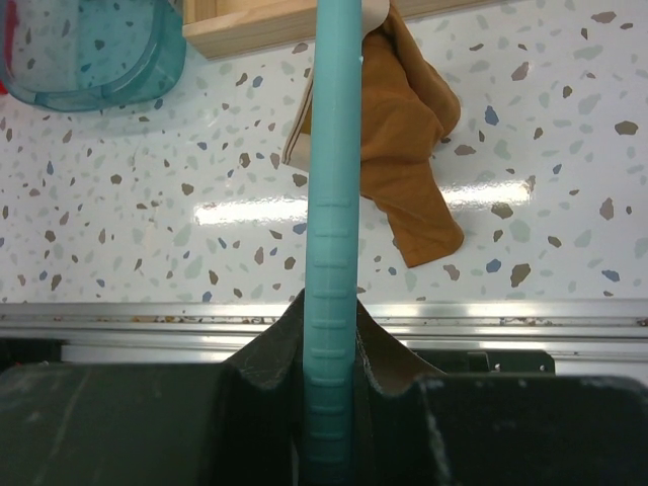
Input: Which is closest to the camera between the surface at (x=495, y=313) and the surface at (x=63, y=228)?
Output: surface at (x=495, y=313)
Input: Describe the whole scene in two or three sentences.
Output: A long teal plastic bar runs upright through the middle of the view, with dark gripper parts around its lower end. Behind it, a piece of brown fabric lies on a white speckled surface with metal rails along its edge. A translucent teal container and part of a light wooden object are near the top.
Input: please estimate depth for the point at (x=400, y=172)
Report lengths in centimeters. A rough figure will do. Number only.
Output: 32
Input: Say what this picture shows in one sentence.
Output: A gripper's view of a teal plastic bar in front of a speckled white surface holding brown fabric, a clear teal container and a light wooden item.
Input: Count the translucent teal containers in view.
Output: One
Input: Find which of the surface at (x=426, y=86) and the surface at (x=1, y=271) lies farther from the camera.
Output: surface at (x=1, y=271)
